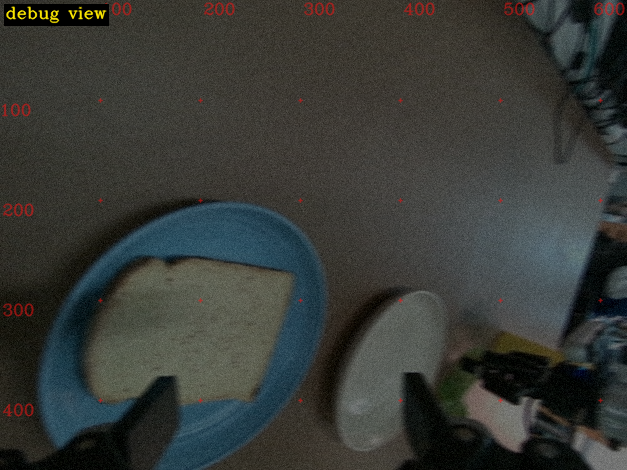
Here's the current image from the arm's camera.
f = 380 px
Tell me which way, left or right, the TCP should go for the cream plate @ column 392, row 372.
right
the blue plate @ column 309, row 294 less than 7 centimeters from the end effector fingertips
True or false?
false
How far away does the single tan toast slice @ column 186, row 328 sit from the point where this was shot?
~25 centimeters
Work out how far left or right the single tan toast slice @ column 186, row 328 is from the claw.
left 8 centimeters
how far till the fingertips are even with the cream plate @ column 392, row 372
~31 centimeters
